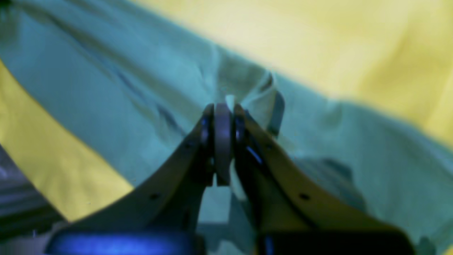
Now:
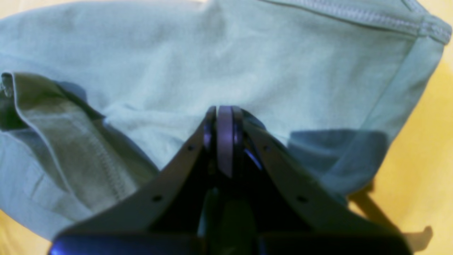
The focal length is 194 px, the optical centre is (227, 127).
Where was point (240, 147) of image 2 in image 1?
on the gripper
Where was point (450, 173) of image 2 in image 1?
out of view
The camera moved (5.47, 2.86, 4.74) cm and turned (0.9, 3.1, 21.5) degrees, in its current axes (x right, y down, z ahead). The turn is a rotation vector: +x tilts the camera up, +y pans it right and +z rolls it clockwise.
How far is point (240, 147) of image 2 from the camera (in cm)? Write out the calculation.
Same point in image 1: it moves with the camera, so can't triangulate
Estimated depth ≈ 8.8 cm
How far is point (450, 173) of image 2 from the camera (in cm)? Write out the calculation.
Same point in image 1: out of view, so can't triangulate
Estimated depth ≈ 11.1 cm
